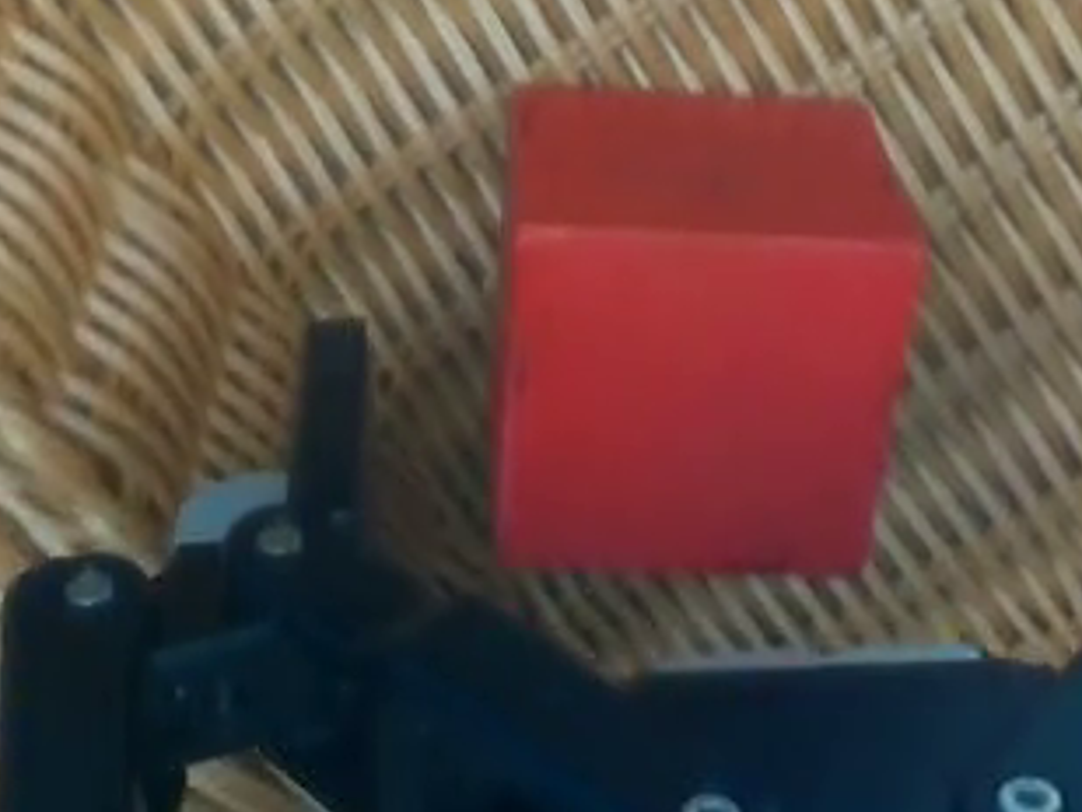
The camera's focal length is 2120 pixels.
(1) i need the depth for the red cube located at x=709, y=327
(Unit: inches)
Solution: 10.5in.
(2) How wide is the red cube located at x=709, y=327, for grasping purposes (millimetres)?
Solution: 52mm.
